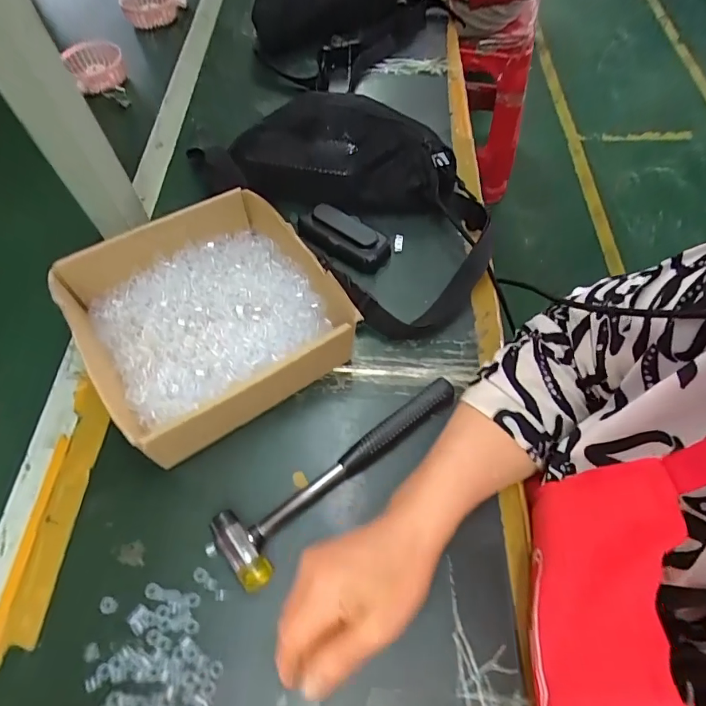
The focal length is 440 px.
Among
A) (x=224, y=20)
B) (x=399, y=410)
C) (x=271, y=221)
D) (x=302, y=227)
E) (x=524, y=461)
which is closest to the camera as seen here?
(x=524, y=461)

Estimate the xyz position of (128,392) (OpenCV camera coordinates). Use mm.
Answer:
(-196, 34, 387)

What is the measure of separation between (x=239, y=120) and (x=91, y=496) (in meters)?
0.465

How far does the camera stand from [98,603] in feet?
1.089

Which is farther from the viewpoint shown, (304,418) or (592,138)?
(592,138)

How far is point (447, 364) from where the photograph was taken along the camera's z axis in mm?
441

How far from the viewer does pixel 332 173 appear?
0.491 m

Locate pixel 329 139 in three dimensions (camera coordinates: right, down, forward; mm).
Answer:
(-26, -241, 499)

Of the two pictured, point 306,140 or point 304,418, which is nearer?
point 304,418

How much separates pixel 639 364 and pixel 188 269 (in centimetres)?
40.4

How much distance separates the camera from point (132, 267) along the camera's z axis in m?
0.440

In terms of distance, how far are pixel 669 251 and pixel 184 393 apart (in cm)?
159.8

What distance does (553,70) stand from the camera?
153.9 cm

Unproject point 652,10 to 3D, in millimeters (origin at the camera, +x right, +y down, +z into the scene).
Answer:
(1228, -1404, 1816)

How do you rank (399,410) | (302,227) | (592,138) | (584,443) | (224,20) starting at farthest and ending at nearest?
(592,138)
(224,20)
(302,227)
(399,410)
(584,443)

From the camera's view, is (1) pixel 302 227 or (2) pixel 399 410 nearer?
(2) pixel 399 410

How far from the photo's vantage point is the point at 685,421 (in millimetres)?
259

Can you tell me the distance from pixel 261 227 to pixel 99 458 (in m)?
0.267

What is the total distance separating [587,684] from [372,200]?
0.461 m

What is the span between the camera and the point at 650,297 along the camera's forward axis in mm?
305

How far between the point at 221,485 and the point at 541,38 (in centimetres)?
174.9

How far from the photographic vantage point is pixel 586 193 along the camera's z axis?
1.493 metres

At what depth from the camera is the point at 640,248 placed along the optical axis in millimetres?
1412
